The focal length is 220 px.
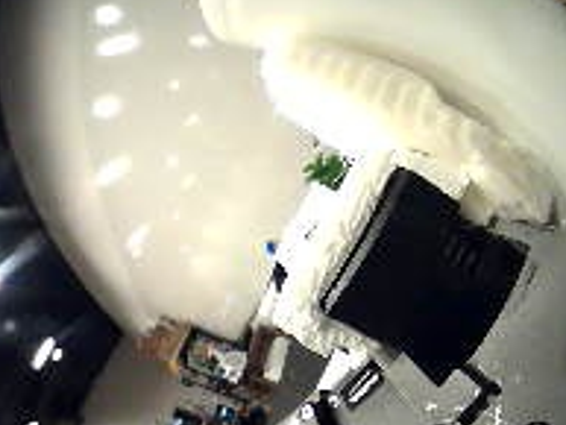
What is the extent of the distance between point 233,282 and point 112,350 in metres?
6.46

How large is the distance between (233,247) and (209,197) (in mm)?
320

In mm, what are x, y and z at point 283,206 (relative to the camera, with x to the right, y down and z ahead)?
(1, -25, 945)

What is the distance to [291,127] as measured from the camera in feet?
2.42

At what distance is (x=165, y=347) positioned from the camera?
1988 millimetres

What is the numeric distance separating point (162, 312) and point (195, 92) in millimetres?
2312

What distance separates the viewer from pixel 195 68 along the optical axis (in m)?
0.67

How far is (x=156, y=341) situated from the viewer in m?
2.05

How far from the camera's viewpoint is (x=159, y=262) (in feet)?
4.85

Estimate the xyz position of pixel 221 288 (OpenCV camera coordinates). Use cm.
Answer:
(-42.0, 52.6, 144.8)

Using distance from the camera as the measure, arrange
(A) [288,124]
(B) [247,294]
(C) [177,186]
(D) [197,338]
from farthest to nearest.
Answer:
(D) [197,338], (B) [247,294], (C) [177,186], (A) [288,124]

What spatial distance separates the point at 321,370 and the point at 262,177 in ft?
2.30

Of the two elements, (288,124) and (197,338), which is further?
(197,338)

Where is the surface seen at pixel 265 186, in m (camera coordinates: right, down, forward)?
(-0.071, -0.109, 0.908)

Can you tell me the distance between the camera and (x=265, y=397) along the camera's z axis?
1294mm

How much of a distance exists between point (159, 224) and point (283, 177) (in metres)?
0.87

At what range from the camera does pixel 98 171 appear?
1.13 m

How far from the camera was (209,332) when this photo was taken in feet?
6.83

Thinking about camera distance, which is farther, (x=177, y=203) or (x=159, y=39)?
(x=177, y=203)

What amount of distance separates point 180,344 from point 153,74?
8.118 ft

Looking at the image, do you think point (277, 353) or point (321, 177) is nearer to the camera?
point (321, 177)

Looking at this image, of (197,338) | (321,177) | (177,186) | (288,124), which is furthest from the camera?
(197,338)

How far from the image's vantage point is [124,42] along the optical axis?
0.63 m
